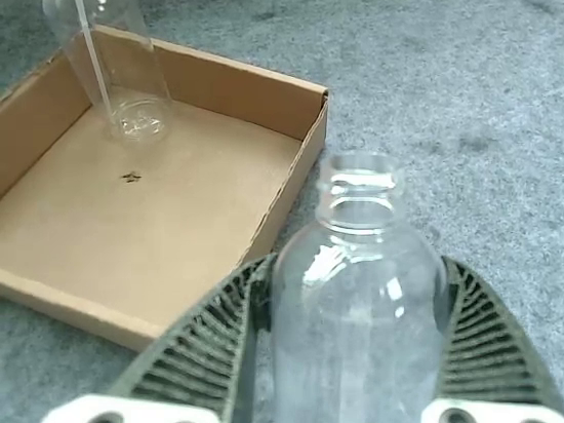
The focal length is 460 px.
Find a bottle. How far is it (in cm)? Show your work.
Location: (92, 10)
Edge pixels: (65, 52), (140, 14)
Span in pixels = √((140 − 65)² + (52 − 14)²) = 84 px
True span ≈ 4.0 cm
Distance = focal length × true span ÷ span in pixels = 460 × 4.0 ÷ 84 = 21.9 cm
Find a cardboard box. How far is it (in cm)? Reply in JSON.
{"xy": [108, 252], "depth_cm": 23.4}
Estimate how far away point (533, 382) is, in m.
0.082
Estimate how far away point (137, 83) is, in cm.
25.0
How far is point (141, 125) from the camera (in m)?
0.272
